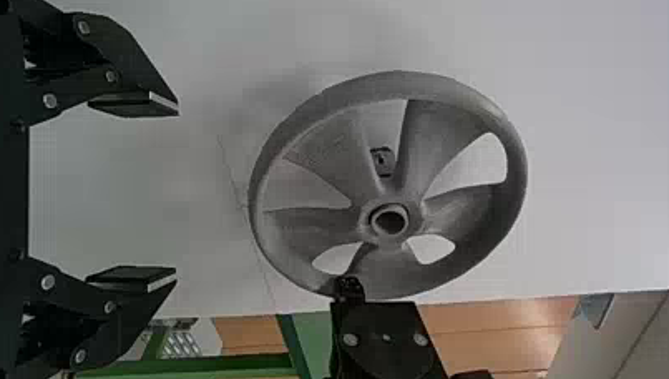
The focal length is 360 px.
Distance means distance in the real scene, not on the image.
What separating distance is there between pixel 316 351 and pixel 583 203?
0.621 m

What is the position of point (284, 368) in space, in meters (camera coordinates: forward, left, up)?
(0.914, 0.129, -0.459)

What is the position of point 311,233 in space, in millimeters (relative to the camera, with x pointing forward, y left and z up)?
(404, 26, -50)

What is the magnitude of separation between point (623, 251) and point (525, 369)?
1.399 m

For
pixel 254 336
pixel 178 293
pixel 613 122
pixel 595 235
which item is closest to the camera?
pixel 613 122

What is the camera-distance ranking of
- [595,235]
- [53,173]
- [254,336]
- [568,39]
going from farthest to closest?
[254,336], [595,235], [53,173], [568,39]

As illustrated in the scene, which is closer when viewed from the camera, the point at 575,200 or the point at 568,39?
the point at 568,39

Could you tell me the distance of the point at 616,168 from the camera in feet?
1.525

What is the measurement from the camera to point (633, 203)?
496mm

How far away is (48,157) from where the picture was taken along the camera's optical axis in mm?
464

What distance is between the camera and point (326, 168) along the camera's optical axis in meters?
0.333

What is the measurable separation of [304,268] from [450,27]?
31.1 cm

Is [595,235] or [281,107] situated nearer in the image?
[281,107]

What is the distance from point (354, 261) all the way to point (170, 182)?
27.2cm

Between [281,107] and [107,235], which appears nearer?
[281,107]

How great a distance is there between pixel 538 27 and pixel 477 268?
1.163 feet

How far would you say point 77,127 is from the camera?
438mm

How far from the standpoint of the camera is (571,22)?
1.207ft

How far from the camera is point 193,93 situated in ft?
1.354

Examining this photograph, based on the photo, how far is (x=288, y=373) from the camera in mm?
927

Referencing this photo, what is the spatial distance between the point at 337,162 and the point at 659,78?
14.80 inches

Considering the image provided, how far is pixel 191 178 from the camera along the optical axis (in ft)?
1.571

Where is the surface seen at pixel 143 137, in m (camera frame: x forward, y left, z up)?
(0.445, 0.241, 0.066)
